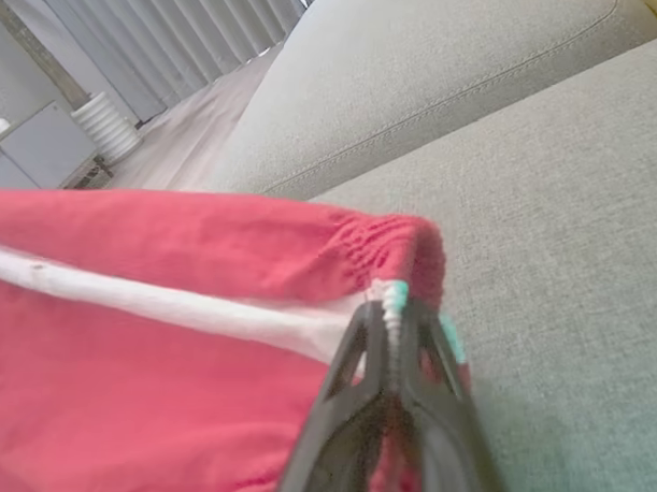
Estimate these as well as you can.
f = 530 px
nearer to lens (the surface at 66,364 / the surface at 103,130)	surface at 66,364
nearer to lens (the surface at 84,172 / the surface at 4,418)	surface at 4,418
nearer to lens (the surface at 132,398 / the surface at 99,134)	surface at 132,398
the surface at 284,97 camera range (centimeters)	70.8
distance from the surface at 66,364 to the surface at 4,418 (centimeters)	2.9
